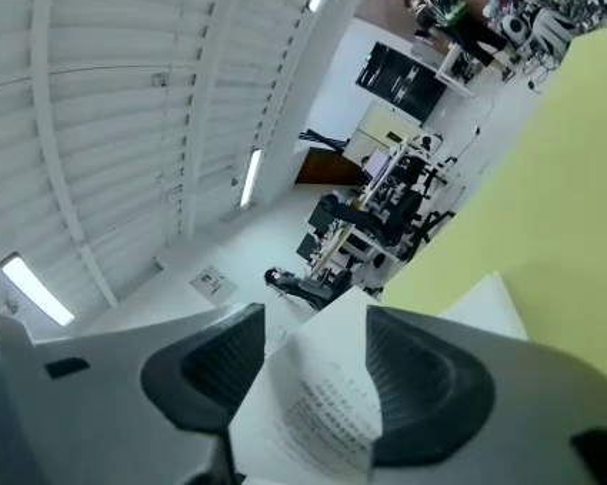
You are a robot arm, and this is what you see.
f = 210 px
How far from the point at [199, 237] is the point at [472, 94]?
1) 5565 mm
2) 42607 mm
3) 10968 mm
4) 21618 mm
1) 5565 mm
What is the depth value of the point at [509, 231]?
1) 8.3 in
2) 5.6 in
1) 8.3 in
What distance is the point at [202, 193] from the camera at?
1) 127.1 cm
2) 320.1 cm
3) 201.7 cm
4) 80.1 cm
2) 320.1 cm
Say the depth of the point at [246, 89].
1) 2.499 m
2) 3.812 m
1) 2.499 m
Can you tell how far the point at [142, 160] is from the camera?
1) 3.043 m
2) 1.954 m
2) 1.954 m
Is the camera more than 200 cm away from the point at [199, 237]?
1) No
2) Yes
2) Yes
